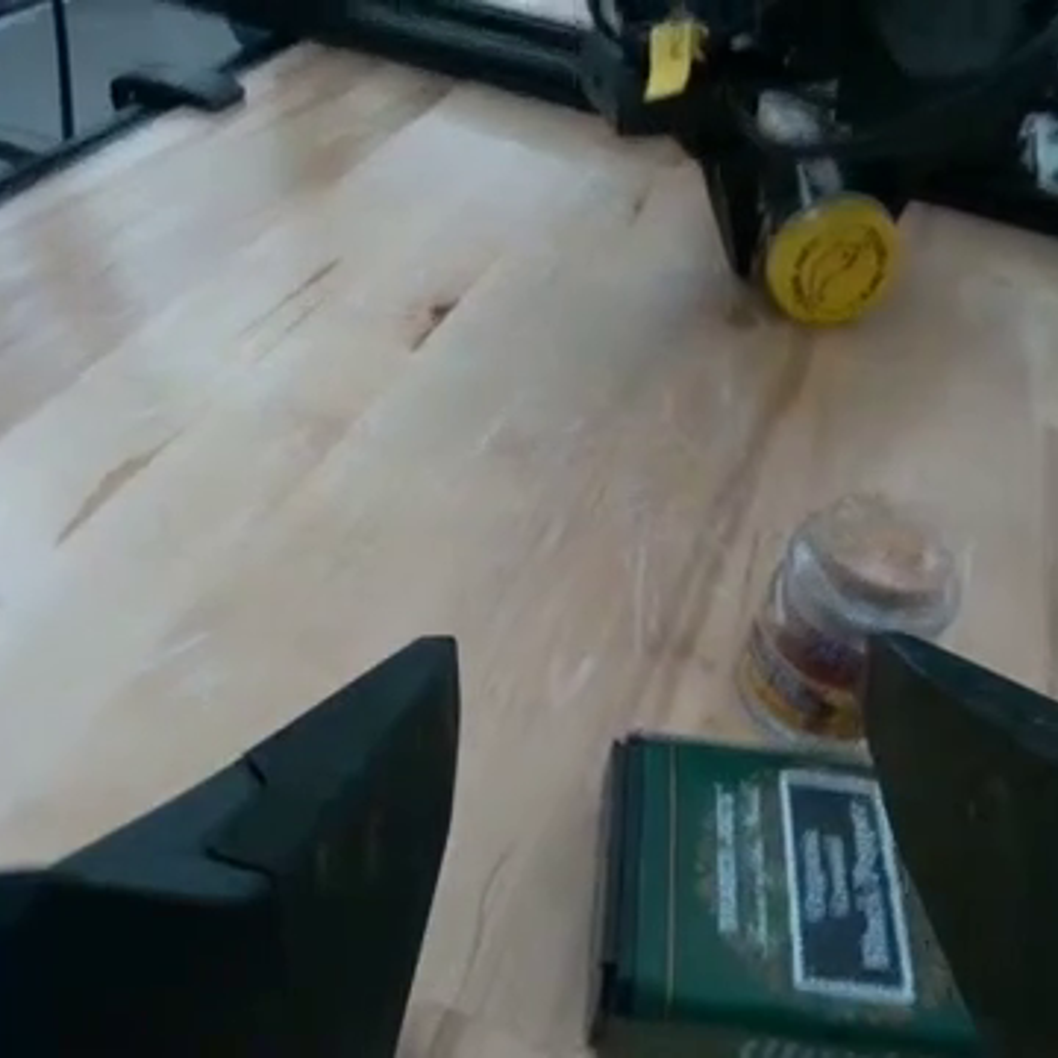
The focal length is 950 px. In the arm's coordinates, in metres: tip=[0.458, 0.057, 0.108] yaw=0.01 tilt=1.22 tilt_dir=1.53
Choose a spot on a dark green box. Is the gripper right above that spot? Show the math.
Dark green box: at (792, 880)
Going straight down, the gripper lands at: (552, 1053)
Error right in the picture ≈ 0.040 m
Error up in the picture ≈ 0.020 m
Picture right, in the arm's axes = (cos(yaw), sin(yaw)) = (cos(0.01), sin(0.01)) = (1.000, 0.010)
Picture up, in the arm's axes = (-sin(yaw), cos(yaw)) = (-0.010, 1.000)
Move = error right × picture right + error up × picture up = 0.040 × (1.000, 0.010) + 0.020 × (-0.010, 1.000) = (0.040, 0.020) m
Goal = tip + move = (0.458, 0.057) + (0.040, 0.020) = (0.498, 0.077) m
Length of the move = √(0.040² + 0.020²) = 0.045 m
Lined up (within 0.02 m)? 0.045 ≥ 0.02, so no
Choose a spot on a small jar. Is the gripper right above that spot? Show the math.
Small jar: at (847, 612)
Going straight down, the gripper lands at: (552, 1053)
Error right in the picture ≈ 0.057 m
Error up in the picture ≈ 0.072 m
Picture right, in the arm's axes = (cos(yaw), sin(yaw)) = (cos(0.01), sin(0.01)) = (1.000, 0.010)
Picture up, in the arm's axes = (-sin(yaw), cos(yaw)) = (-0.010, 1.000)
Move = error right × picture right + error up × picture up = 0.057 × (1.000, 0.010) + 0.072 × (-0.010, 1.000) = (0.056, 0.073) m
Goal = tip + move = (0.458, 0.057) + (0.056, 0.073) = (0.514, 0.130) m
Length of the move = √(0.056² + 0.073²) = 0.092 m
Lined up (within 0.02 m)? 0.092 ≥ 0.02, so no
